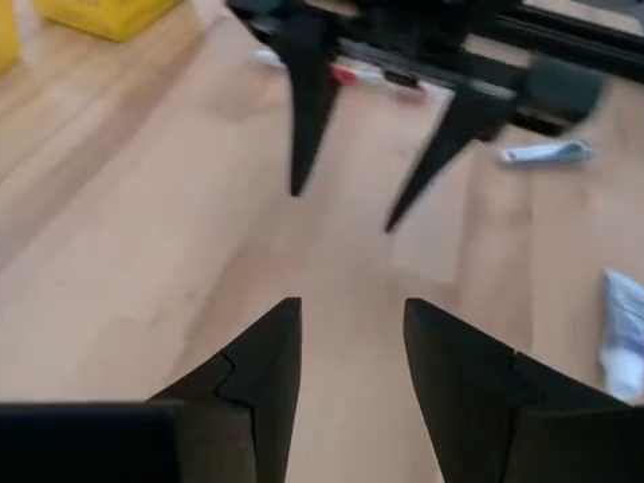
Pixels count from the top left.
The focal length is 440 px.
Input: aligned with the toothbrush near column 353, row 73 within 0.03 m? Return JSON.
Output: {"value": false}
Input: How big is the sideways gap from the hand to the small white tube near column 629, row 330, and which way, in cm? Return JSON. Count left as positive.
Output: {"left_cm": -16.8}
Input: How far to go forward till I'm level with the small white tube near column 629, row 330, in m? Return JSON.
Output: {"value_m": 0.118}
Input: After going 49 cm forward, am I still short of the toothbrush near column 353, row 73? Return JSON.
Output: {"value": false}
